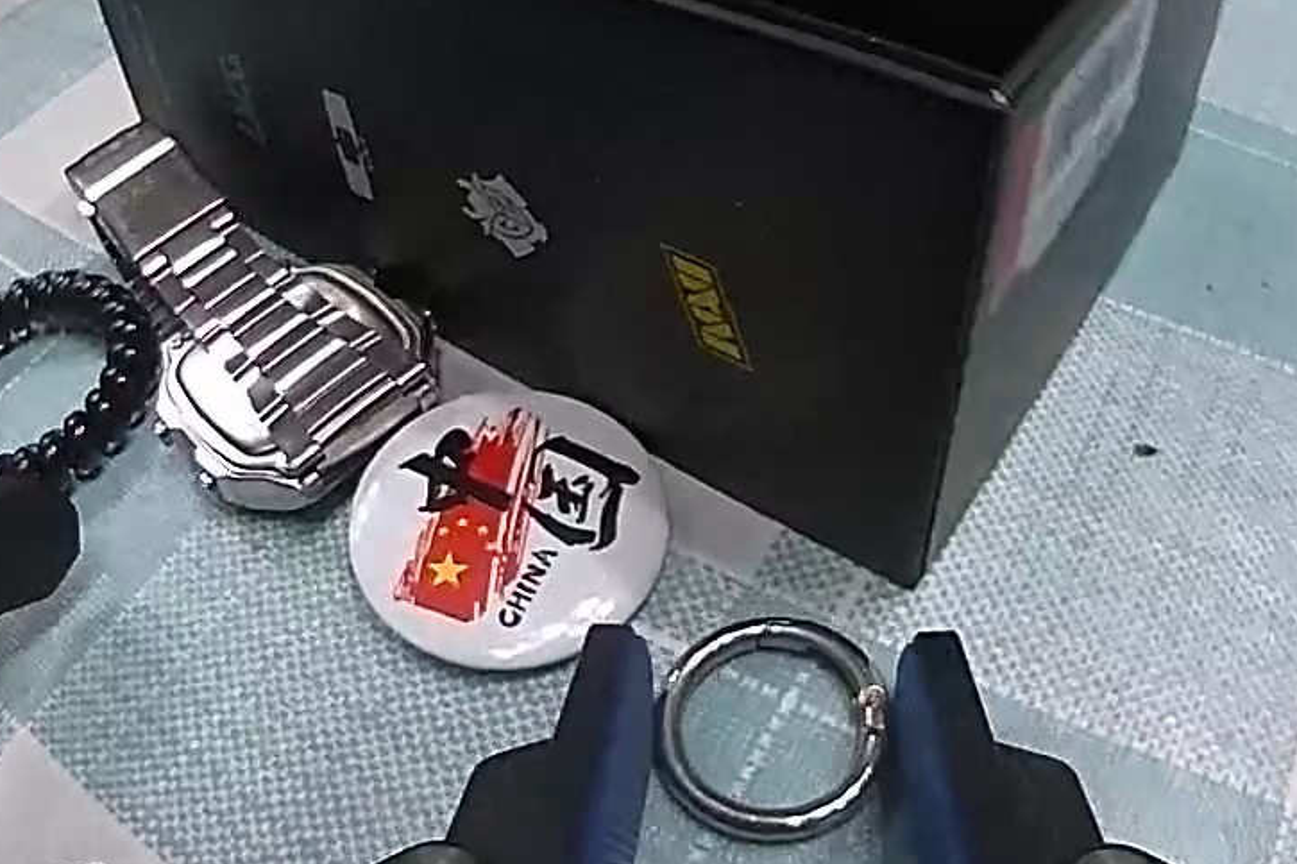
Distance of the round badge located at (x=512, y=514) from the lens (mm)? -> Approx. 139 millimeters
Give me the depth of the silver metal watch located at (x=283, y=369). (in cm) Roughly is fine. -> Approx. 14 centimeters
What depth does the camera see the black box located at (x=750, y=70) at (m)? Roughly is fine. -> Approx. 0.10 meters
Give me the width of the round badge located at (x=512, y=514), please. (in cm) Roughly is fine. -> Approx. 4 centimeters
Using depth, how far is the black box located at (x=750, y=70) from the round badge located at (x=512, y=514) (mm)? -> Approx. 68 millimeters
